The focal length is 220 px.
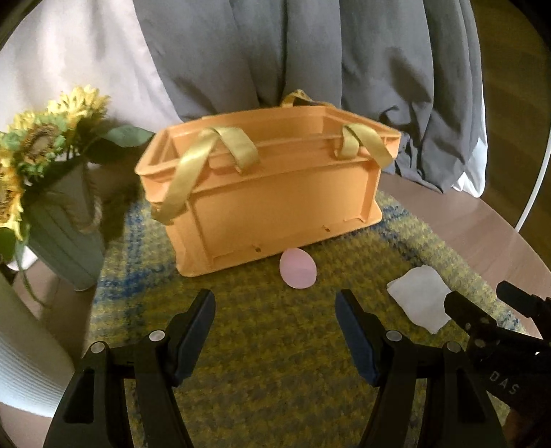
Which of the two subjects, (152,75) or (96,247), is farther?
(152,75)

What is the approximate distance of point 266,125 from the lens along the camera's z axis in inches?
13.01

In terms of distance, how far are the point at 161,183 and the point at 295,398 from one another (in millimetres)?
207

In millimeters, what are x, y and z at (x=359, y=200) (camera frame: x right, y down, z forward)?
(111, -32, 276)

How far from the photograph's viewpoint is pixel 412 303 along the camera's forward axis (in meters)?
0.194

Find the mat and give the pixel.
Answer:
(263, 398)

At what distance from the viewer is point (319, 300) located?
215 mm

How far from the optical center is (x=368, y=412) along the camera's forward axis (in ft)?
0.392

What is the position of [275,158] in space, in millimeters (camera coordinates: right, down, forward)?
(0, -57, 186)

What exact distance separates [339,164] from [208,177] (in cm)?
13.5

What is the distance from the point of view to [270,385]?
0.149 m

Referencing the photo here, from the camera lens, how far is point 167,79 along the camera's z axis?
304 millimetres

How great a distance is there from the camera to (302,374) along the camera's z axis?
0.156 m

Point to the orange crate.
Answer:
(274, 193)

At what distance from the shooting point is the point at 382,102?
1.297 ft

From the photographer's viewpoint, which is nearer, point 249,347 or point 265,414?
point 265,414

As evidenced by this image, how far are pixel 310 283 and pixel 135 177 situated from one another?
35.9 centimetres

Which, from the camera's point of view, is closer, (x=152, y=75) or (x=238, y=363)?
(x=238, y=363)

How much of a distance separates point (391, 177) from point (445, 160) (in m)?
0.142
